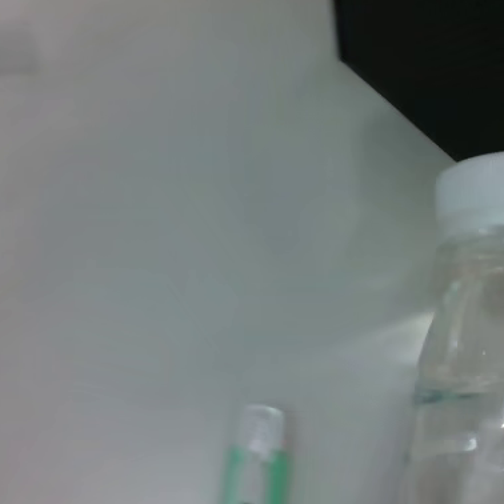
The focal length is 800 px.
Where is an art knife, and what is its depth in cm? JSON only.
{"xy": [252, 490], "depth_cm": 21.9}
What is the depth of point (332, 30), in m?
0.271
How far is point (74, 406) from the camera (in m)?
0.237
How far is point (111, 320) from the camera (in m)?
0.244
